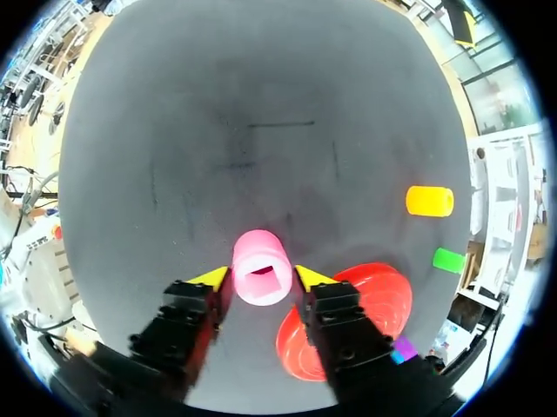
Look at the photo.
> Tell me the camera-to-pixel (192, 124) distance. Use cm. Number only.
13.5
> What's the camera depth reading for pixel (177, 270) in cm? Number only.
14.2
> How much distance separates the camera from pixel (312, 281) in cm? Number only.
8.8
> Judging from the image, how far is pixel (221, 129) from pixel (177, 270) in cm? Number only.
12.7
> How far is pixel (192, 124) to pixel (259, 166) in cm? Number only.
6.8
